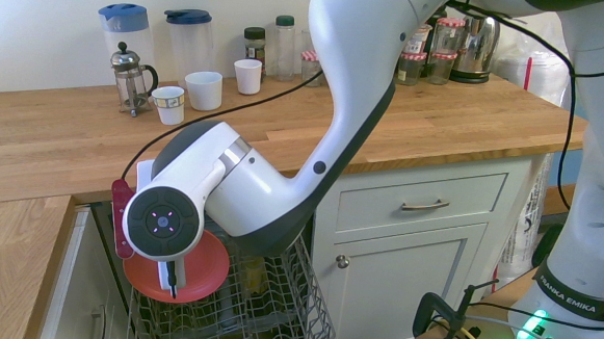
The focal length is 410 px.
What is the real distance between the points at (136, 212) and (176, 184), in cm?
4.7
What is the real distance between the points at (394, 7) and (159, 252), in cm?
31.7
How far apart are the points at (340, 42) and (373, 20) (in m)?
0.034
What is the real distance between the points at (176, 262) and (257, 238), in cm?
16.4
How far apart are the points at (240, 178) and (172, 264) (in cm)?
18.1
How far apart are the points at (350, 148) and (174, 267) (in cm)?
29.6
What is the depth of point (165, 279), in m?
0.554
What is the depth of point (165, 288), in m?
0.576
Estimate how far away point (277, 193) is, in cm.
45.9
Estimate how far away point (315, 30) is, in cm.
40.0
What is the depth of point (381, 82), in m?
0.403
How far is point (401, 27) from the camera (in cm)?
37.9
